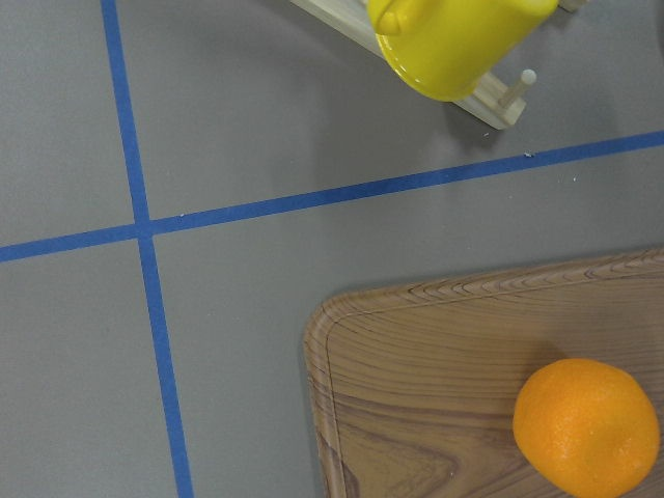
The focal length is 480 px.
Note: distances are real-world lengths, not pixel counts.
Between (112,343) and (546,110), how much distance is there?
0.333 m

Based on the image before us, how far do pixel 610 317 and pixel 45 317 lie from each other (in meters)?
0.370

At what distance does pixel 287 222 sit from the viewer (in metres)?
0.325

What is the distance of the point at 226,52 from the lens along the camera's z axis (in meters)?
0.329

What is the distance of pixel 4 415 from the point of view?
12.34 inches

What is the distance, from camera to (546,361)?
0.308 metres

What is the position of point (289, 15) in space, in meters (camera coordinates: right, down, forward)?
(-0.029, -0.162, 0.330)

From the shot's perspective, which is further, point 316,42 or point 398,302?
point 316,42

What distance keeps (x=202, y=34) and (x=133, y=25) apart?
0.048 m

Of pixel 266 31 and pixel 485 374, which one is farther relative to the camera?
pixel 266 31

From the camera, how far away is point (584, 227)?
0.329 metres

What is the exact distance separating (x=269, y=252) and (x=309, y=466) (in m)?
0.142

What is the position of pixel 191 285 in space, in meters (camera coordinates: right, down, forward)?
(-0.094, 0.023, 0.321)

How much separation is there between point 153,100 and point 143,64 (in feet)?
0.084

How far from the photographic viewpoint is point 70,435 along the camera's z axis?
1.028 ft

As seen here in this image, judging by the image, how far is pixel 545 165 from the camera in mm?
331

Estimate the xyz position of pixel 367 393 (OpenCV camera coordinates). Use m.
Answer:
(0.023, 0.090, 0.304)

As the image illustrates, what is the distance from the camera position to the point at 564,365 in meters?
0.273

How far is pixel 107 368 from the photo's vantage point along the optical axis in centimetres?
31.7

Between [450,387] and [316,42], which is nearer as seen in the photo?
[450,387]

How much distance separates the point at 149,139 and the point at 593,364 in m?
0.309
